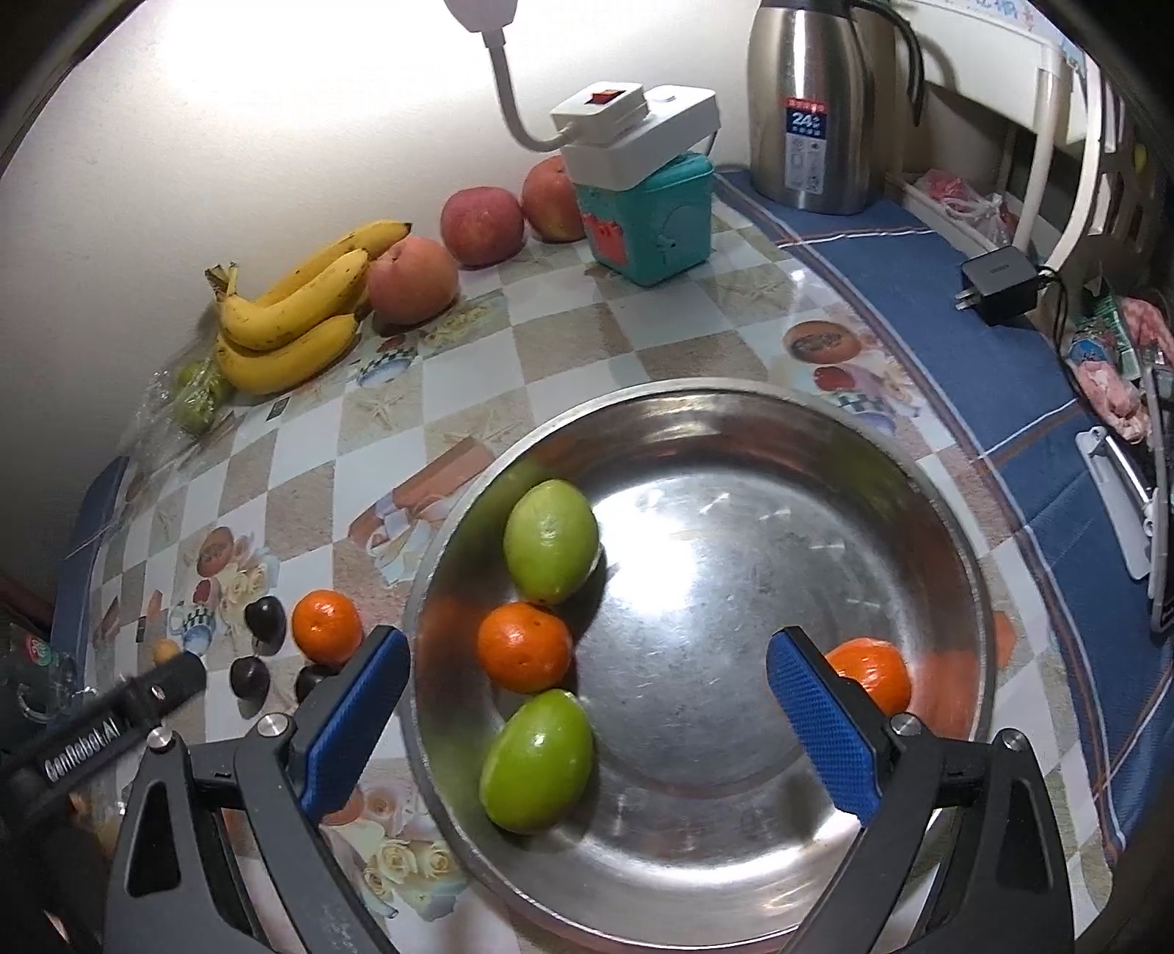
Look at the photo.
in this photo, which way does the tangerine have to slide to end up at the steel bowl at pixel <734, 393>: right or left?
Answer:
right
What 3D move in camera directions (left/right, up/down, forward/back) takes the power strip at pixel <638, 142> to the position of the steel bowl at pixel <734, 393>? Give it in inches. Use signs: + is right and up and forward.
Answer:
(+1.5, -5.9, +0.0)
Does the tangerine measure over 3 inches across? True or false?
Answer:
false
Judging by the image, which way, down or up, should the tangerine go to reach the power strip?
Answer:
up
